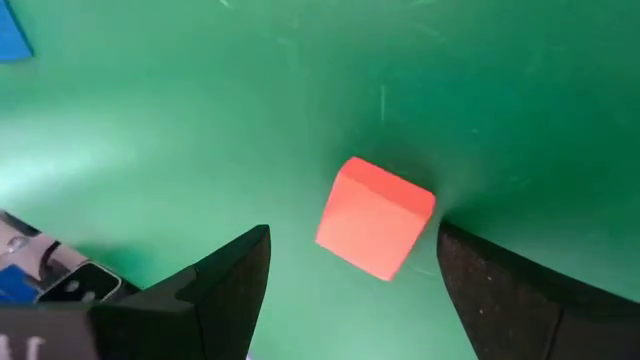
**Question:** Left or right of the gripper: the blue bar block @ (x=14, y=48)?
**Answer:** left

**Question:** From the fingertips, how far forward (along the gripper axis) is the blue bar block @ (x=14, y=48)?
**Answer:** ~66 mm

